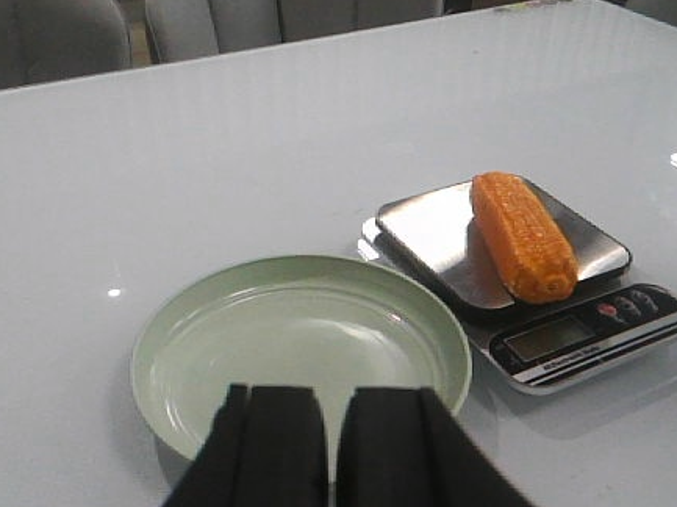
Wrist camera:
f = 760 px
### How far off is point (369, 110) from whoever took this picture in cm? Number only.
82.4

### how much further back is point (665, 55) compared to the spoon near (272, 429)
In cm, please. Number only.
Spoon not found.

